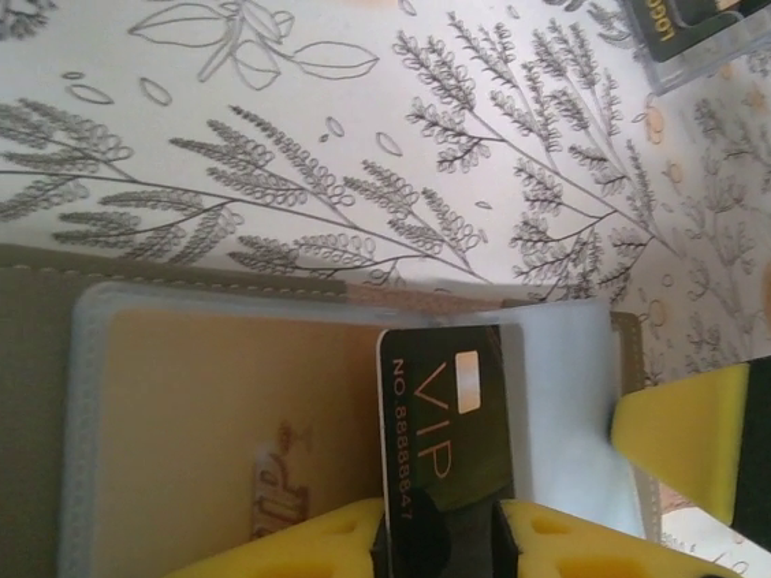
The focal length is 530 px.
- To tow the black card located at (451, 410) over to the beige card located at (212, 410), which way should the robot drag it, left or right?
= left
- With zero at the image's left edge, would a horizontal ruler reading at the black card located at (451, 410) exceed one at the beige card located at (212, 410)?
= yes
